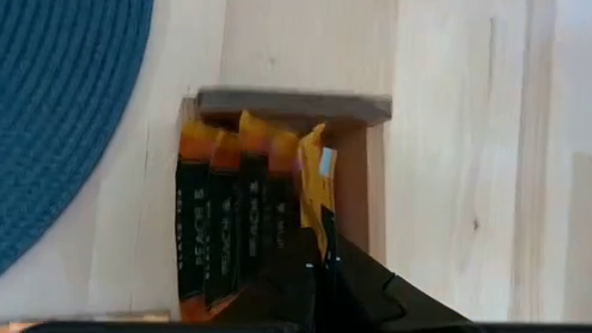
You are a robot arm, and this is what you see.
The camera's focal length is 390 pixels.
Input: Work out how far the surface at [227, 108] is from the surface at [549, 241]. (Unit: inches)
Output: Straight line: 9 inches.
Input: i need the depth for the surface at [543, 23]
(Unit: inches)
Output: Looks like 10 inches.
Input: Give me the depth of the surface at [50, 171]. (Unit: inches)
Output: That's 6 inches.
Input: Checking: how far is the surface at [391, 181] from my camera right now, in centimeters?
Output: 21 centimeters from the camera.
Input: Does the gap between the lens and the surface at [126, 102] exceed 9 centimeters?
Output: Yes.
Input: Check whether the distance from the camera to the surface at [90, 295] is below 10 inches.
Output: Yes.
